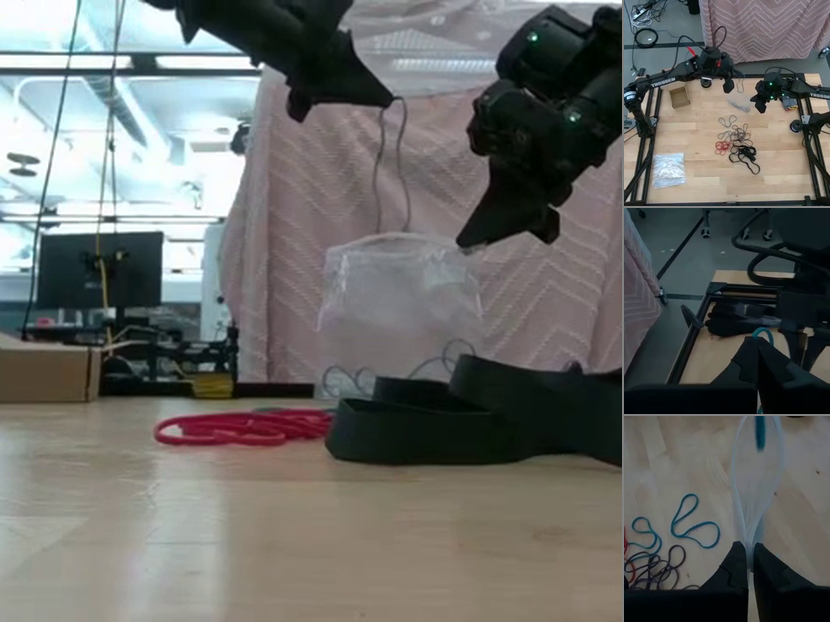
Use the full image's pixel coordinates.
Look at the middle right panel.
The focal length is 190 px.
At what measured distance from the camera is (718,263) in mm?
2141

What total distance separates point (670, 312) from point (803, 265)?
58.72 inches

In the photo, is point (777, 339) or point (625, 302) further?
point (625, 302)

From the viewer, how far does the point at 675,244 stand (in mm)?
2608

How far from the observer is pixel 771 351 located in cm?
8.2

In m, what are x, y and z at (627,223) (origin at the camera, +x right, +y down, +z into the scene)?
(-0.529, -0.464, 1.018)

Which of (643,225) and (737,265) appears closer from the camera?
(737,265)

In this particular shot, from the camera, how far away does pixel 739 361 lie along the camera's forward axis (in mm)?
74

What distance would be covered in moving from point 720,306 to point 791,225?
39.6 centimetres

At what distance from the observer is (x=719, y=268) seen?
6.761ft

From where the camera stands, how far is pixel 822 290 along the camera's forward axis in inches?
7.46

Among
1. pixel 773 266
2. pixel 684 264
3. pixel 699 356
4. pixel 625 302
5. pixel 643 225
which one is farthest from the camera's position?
pixel 643 225

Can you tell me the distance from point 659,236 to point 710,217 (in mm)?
986

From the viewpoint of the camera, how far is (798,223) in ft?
0.553

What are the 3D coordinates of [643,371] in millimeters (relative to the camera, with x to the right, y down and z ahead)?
(-522, 384, 1194)

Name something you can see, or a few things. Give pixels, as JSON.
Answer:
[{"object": "blue-teal rubber band", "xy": [762, 334]}]

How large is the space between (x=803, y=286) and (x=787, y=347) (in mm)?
280

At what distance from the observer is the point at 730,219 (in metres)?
3.086
